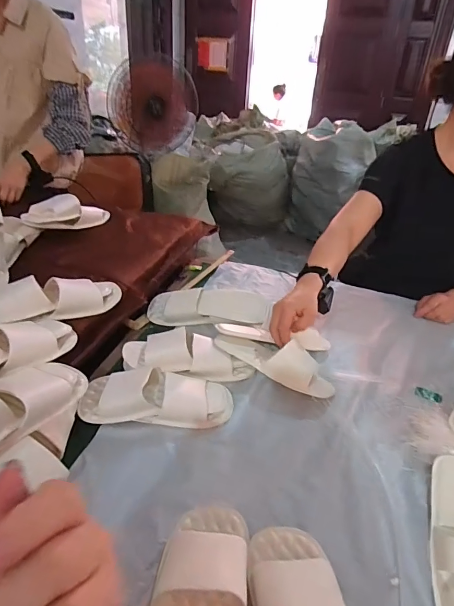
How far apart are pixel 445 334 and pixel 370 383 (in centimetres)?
30.6

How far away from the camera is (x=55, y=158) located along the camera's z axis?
120.0cm

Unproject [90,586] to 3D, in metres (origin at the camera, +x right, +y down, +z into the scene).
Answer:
(-0.057, 0.119, 0.165)

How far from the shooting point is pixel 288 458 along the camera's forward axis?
588 millimetres

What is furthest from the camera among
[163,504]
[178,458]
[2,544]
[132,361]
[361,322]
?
[361,322]

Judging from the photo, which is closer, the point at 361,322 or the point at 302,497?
the point at 302,497

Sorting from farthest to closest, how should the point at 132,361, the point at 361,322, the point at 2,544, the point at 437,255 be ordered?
the point at 437,255
the point at 361,322
the point at 132,361
the point at 2,544

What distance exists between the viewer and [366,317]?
95.1 centimetres

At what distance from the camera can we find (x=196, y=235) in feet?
3.524

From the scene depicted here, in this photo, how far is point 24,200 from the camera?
3.761ft

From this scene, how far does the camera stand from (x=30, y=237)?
908mm

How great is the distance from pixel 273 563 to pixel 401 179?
0.953 metres

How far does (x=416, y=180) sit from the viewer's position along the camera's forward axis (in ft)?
3.373

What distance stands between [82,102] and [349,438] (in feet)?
3.815

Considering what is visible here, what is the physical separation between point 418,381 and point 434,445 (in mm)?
175

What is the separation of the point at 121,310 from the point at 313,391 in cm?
38.7

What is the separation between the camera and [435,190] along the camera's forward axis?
103.1 cm

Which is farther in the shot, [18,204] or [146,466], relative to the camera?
[18,204]

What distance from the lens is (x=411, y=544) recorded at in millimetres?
490

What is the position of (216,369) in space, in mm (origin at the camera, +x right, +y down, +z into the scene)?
(-19, 121, 714)

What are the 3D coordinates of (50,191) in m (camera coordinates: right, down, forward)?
(-0.550, -0.348, 1.228)

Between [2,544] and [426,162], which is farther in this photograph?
[426,162]

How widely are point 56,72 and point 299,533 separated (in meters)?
1.274
